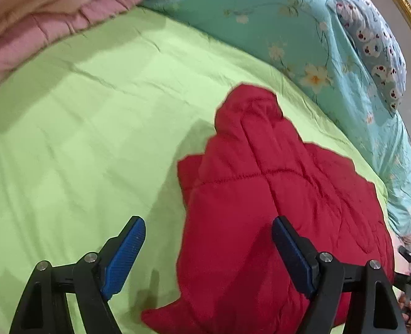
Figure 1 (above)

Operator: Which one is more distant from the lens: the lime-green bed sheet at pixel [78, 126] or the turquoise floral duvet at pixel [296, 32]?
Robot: My answer is the turquoise floral duvet.
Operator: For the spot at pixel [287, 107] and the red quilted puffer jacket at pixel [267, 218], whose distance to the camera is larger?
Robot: The spot at pixel [287, 107] sits farther back.
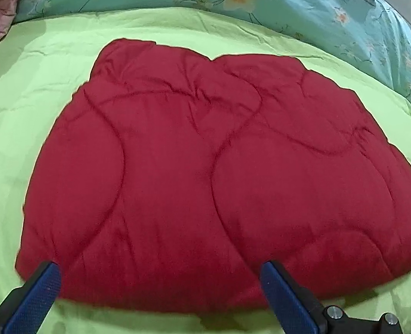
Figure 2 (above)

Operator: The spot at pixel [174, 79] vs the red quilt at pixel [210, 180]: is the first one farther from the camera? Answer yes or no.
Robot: Yes.
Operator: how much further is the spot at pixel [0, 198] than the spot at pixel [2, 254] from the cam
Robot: Just about 3.6 centimetres.
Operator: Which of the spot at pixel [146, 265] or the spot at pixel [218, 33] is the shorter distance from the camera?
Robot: That would be the spot at pixel [146, 265].
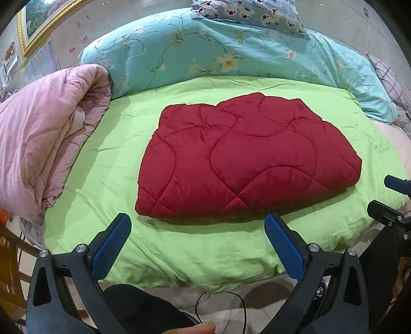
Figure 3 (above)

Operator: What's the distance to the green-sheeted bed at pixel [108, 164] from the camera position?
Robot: Somewhere near 43.4 centimetres.
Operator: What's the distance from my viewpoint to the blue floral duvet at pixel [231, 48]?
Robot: It's roughly 52.0 centimetres from the lens.
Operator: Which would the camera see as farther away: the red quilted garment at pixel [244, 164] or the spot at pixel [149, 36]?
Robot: The more distant is the spot at pixel [149, 36].
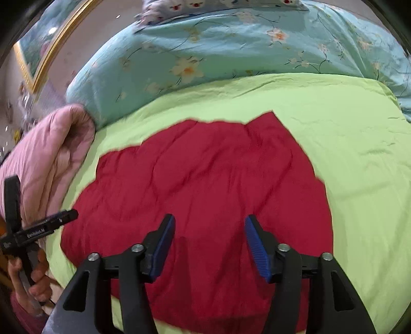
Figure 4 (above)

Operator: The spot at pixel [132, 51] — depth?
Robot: 38.1 centimetres from the camera.
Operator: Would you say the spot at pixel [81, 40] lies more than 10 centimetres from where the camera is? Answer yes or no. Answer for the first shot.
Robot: Yes.
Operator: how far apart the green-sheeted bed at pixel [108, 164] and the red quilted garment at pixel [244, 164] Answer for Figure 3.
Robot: Roughly 39.7 centimetres in a straight line.
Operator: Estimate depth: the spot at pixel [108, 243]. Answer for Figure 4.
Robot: Estimated at 17.3 centimetres.
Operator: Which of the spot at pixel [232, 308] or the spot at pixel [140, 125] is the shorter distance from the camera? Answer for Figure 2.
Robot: The spot at pixel [232, 308], by the look of it.
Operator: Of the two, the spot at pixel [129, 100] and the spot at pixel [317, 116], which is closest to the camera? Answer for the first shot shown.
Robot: I'd say the spot at pixel [129, 100].
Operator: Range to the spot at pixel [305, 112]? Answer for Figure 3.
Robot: Roughly 35.1 centimetres from the viewpoint.
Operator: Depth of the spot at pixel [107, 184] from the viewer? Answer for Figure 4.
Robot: It's roughly 27.3 centimetres from the lens.
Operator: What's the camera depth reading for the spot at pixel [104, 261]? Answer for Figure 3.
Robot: Somewhere near 6.9 centimetres.
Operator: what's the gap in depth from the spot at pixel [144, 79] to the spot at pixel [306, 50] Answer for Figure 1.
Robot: Approximately 13.2 centimetres.
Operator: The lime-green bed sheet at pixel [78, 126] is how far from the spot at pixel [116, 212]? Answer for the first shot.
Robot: Approximately 12.3 centimetres.
